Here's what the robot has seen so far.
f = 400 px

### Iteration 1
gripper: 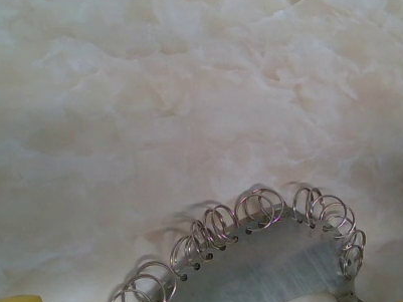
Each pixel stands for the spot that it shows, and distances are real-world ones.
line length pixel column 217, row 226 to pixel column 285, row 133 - 3.4 inches
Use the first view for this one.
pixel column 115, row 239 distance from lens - 8.3 inches

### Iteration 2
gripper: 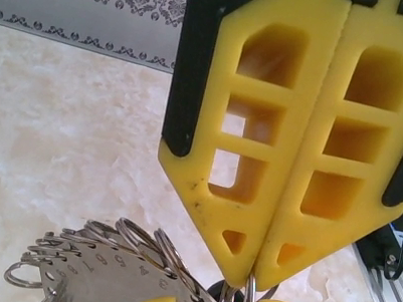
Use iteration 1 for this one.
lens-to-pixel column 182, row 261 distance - 8.5 inches
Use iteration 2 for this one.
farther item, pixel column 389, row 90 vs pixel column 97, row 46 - pixel column 97, row 46
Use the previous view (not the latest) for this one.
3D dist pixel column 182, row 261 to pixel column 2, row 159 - 4.3 inches
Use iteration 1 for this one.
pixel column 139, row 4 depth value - 10.5 inches
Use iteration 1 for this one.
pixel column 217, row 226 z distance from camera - 9.1 inches
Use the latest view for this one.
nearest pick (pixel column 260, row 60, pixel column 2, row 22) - pixel column 260, row 60
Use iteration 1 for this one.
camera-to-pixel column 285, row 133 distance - 10.7 inches
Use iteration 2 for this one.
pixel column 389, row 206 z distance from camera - 3.1 inches
